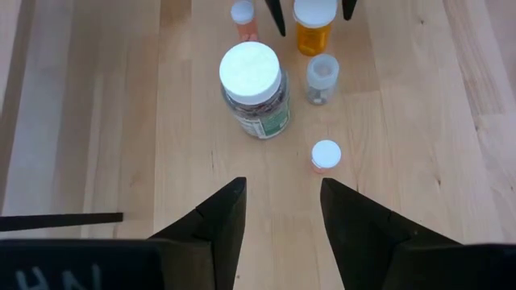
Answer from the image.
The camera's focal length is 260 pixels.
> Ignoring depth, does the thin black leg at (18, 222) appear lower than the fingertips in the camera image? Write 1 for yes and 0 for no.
1
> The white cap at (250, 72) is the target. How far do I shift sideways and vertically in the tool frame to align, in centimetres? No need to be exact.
left 2cm, up 4cm
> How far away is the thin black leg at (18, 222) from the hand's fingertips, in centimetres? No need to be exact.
about 21cm
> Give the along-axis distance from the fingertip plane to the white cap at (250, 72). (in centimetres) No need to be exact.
about 12cm
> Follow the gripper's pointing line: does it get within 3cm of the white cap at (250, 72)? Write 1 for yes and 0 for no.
0
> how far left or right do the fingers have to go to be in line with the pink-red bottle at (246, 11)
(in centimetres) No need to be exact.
left 3cm
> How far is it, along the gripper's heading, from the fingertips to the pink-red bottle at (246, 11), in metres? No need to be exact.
about 0.22m
